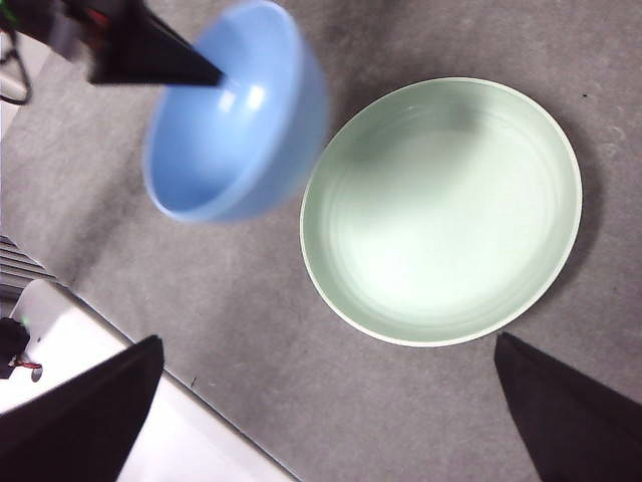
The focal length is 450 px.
Q: Where in the image do you see a plate, and how far from the camera (in cm)? Not visible? Then just say missing.
A: 441,211, 33.6cm
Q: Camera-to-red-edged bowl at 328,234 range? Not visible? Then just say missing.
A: missing
Q: Depth of the surface at 583,388 from the viewer?
A: ~9.0cm
Q: Locate a bowl and estimate the distance from the camera (cm). Not visible? Then just say missing.
A: 236,132, 36.5cm
